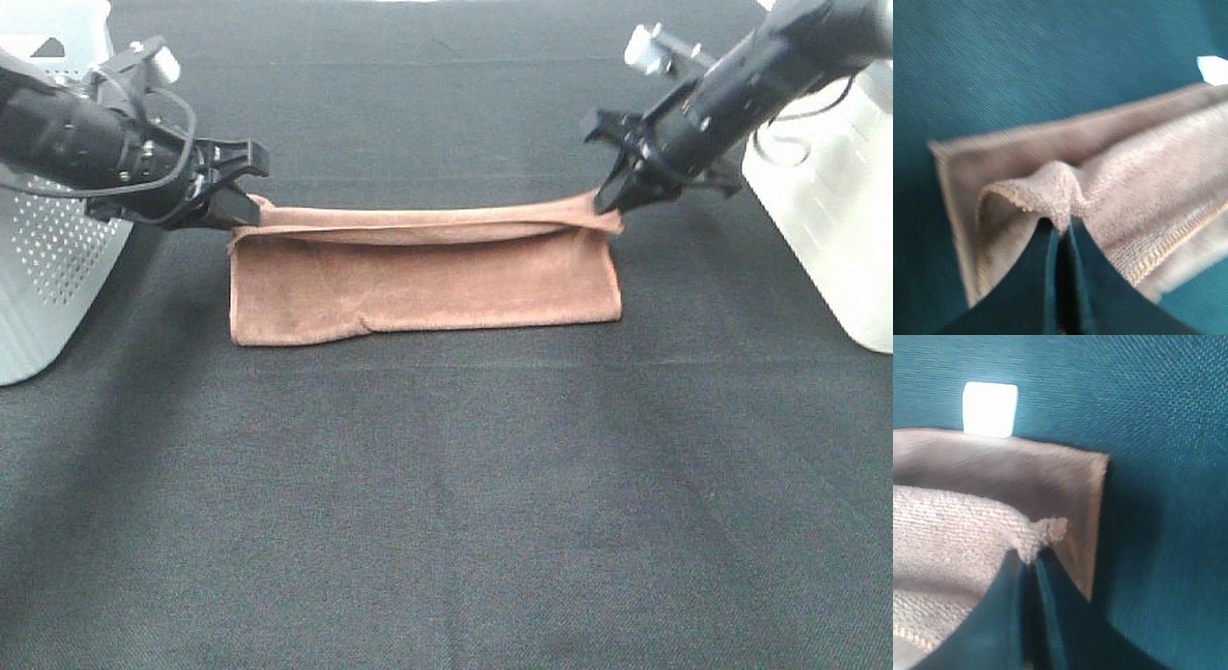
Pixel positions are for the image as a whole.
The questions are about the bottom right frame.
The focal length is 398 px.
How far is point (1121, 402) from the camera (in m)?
0.167
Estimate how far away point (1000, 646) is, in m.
0.069
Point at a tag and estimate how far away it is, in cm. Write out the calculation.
Location: (990, 408)
Edge pixels: (987, 437), (991, 383)
Span in pixels = sqrt((991 - 987)^2 + (437 - 383)^2) = 54 px
Physical span ≈ 2.6 cm
Depth = focal length * physical span / span in pixels = 398 * 2.6 / 54 = 19.2 cm
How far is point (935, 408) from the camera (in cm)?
20.9
